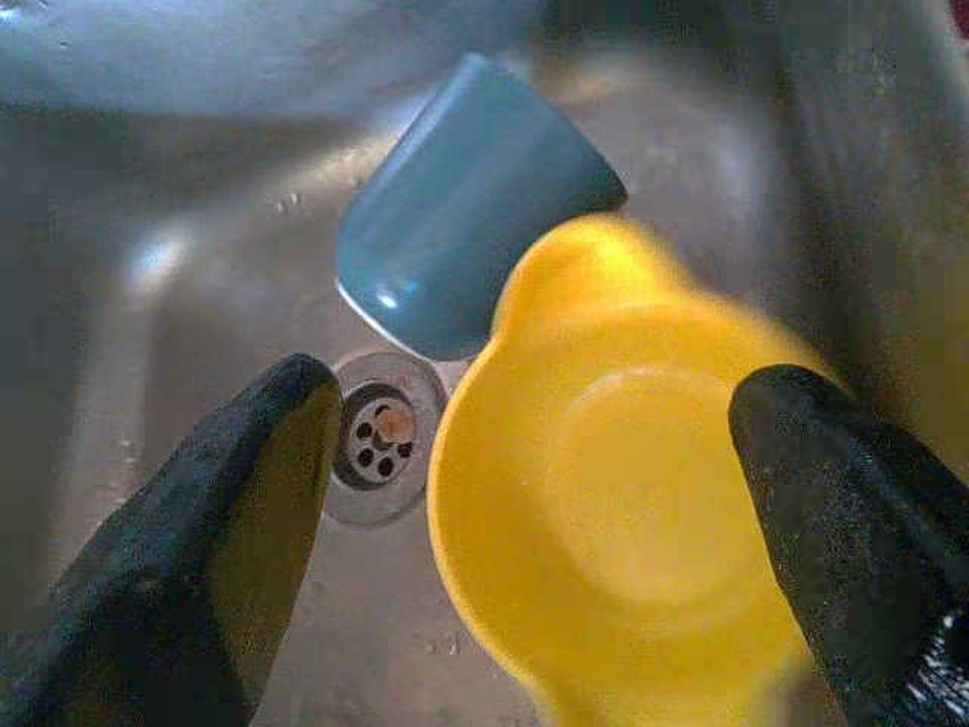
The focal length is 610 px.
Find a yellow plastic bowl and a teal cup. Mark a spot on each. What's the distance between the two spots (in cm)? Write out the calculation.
Yellow plastic bowl: at (600, 553), depth ≈ 16.6 cm
Teal cup: at (489, 167), depth ≈ 20.2 cm
Difference across the image ≈ 12.1 cm
Depth difference = 20.2 − 16.6 = 3.6 cm
Distance = √(difference across the image² + depth difference²) = √(12.1² + 3.6²) = 12.6 cm
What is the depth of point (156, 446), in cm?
34.7
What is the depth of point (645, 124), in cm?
24.0
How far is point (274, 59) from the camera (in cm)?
24.9
